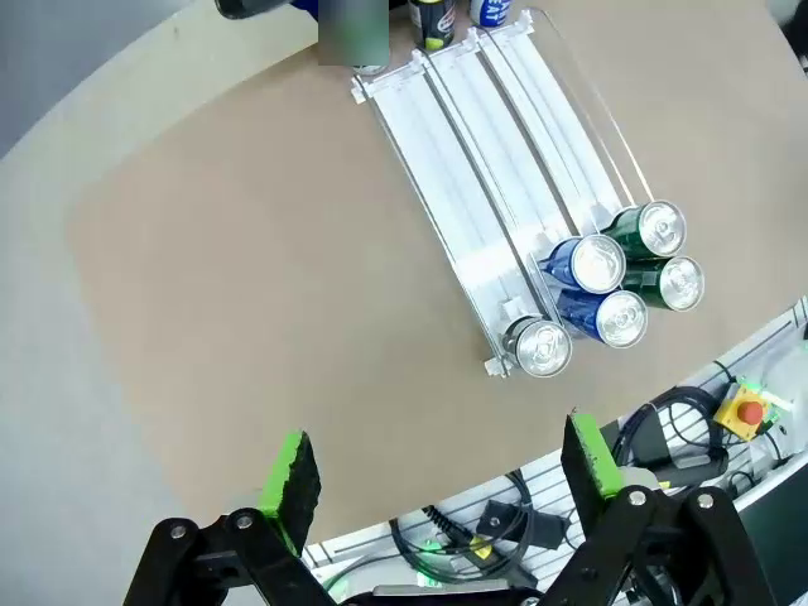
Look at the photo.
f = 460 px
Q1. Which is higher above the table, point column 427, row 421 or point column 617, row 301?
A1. point column 617, row 301

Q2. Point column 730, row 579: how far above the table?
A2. 46.9 cm

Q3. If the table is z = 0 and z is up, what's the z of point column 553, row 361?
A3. 12.7 cm

